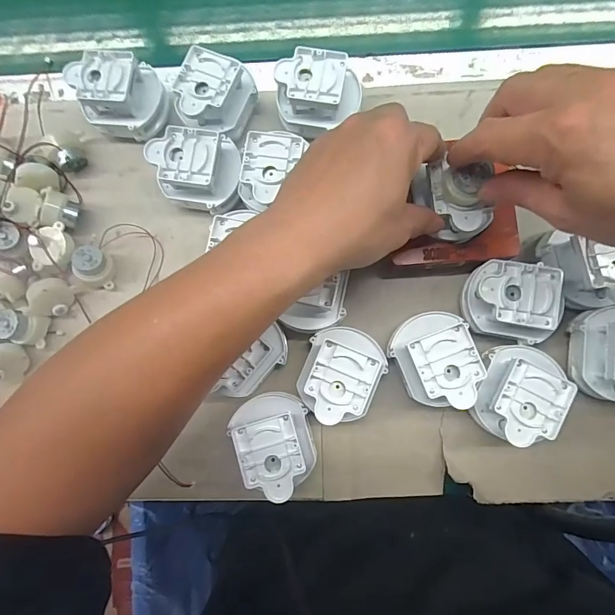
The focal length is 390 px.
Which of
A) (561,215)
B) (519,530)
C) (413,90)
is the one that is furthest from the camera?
(413,90)

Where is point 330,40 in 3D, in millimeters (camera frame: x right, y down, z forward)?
(21, -253, 367)

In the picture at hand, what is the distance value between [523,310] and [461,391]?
73 millimetres

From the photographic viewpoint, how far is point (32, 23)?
1.225 ft

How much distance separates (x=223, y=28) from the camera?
369 millimetres

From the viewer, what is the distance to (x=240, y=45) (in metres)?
0.366

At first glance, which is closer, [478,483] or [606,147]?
[606,147]

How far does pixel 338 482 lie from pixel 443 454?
3.45 inches

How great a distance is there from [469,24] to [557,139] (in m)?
0.259

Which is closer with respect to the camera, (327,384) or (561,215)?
(561,215)

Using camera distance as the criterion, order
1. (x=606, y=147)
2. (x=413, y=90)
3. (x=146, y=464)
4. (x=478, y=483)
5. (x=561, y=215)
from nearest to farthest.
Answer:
1. (x=606, y=147)
2. (x=561, y=215)
3. (x=146, y=464)
4. (x=478, y=483)
5. (x=413, y=90)

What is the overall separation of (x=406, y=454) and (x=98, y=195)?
1.151 feet

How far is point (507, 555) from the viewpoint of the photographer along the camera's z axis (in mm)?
249

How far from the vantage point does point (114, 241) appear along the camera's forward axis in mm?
338

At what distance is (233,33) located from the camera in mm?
369

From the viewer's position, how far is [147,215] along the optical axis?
348 millimetres

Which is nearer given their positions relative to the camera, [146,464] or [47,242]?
[146,464]

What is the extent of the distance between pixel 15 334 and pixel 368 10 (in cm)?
42.9

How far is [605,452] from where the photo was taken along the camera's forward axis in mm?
305

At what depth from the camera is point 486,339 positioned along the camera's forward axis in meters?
0.329

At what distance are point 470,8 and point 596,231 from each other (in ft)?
0.947

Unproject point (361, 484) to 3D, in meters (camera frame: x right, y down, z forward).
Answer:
(0.044, 0.144, 0.315)

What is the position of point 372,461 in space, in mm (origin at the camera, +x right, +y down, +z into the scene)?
(53, 126, 317)
